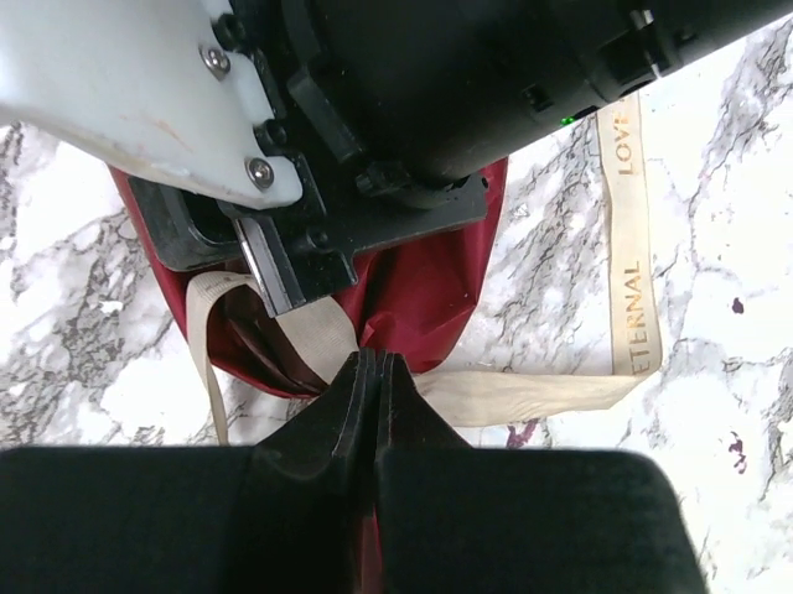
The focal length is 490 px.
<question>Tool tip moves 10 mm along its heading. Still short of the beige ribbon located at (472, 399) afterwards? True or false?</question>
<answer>true</answer>
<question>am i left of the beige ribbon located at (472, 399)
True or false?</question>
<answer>true</answer>
